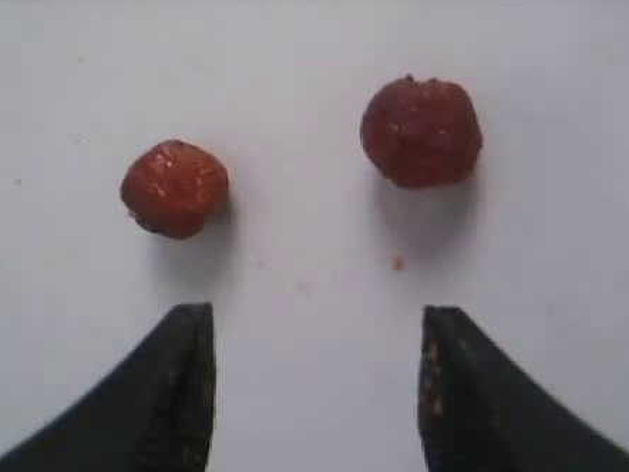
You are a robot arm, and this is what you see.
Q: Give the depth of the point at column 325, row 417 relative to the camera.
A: It's 19.6 centimetres away.
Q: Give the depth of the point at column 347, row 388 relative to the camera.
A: It's 19.2 centimetres away.
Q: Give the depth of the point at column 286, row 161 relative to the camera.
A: It's 18.5 centimetres away.
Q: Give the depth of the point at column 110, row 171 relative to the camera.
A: It's 20.3 centimetres away.
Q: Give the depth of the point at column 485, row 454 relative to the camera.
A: It's 8.5 centimetres away.
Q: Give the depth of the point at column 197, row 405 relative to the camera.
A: It's 10.7 centimetres away.
